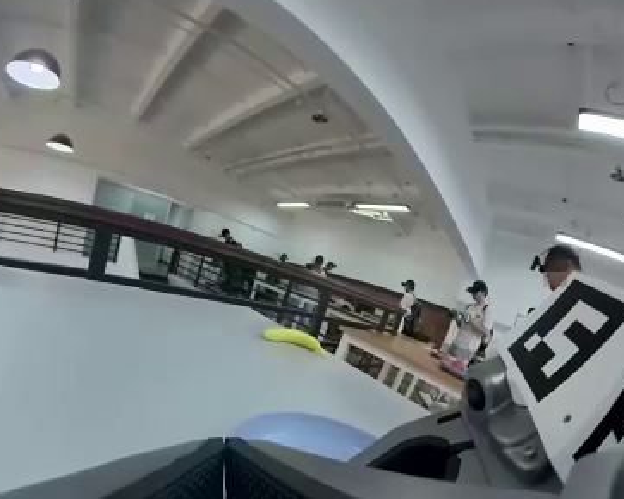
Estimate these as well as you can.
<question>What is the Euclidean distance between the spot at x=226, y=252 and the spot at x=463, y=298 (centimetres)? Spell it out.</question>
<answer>five hundred seventeen centimetres</answer>
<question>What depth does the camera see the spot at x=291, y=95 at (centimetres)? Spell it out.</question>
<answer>three hundred sixty-five centimetres</answer>
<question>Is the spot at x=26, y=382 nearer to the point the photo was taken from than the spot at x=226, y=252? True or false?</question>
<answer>true</answer>
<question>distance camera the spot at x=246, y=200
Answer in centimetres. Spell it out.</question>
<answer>six hundred thirty-three centimetres</answer>
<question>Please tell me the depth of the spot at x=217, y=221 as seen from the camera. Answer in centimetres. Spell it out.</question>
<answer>six hundred five centimetres</answer>
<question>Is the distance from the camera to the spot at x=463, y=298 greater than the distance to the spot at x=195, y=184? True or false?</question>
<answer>false</answer>
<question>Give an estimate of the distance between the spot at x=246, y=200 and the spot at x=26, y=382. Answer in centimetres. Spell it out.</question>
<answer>six hundred forty-six centimetres</answer>
